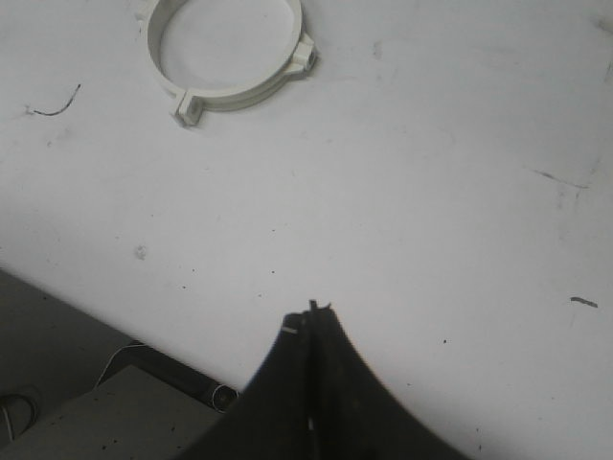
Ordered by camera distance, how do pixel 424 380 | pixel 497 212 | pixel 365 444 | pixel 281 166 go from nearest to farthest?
pixel 365 444 → pixel 424 380 → pixel 497 212 → pixel 281 166

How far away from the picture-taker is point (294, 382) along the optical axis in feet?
0.267

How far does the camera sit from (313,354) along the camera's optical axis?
0.092 meters

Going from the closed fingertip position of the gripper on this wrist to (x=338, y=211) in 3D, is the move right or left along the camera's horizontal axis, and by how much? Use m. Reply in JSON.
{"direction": "right", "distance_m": 0.022}

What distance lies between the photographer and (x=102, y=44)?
39.3 cm

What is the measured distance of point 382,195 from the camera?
12.89 inches

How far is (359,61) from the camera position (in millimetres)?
357

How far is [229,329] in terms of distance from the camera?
0.317 m

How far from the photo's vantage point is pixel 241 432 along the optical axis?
67mm

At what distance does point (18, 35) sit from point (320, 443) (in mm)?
447

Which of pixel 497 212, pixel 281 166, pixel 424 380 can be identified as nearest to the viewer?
pixel 424 380

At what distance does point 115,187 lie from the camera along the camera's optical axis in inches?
14.05

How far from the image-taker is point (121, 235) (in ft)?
1.132

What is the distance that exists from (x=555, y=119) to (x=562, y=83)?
0.092ft

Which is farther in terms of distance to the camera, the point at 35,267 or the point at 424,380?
the point at 35,267

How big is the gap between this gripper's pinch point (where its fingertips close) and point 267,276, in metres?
0.208

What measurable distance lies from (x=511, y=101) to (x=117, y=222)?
0.970 feet

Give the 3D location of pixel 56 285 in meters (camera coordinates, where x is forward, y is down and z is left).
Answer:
(0.341, 0.047, 0.177)

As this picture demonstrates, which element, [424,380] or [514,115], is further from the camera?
[514,115]

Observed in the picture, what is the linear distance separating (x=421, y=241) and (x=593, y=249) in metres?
0.105

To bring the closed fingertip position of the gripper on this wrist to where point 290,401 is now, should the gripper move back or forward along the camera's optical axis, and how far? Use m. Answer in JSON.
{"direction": "back", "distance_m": 0.041}

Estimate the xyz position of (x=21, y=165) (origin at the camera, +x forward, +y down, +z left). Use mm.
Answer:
(372, -42, 220)

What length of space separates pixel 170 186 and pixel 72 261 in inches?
3.46

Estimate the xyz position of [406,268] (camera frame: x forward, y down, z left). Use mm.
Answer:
(312, 33, -68)

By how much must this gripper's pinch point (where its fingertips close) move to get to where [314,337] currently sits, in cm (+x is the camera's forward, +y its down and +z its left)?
(-1.9, -0.7, 0.1)

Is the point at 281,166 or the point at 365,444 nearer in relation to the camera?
the point at 365,444

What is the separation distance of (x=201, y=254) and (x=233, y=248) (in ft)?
0.075
